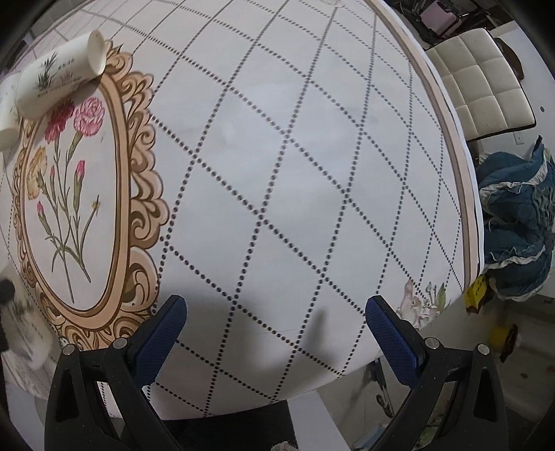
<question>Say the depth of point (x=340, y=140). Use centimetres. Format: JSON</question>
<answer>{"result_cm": 14.7}</answer>
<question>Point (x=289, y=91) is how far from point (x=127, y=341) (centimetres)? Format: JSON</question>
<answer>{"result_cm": 18.4}</answer>
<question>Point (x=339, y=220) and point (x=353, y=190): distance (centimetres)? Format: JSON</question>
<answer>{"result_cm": 2.6}</answer>
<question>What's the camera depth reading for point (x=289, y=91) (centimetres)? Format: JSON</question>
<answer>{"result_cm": 13.7}</answer>
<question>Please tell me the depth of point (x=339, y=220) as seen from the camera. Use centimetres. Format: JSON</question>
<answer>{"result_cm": 15.0}</answer>
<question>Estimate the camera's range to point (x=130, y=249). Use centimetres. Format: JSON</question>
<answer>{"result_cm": 12.2}</answer>
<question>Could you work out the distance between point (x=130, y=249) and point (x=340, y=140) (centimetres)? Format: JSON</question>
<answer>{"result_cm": 17.2}</answer>
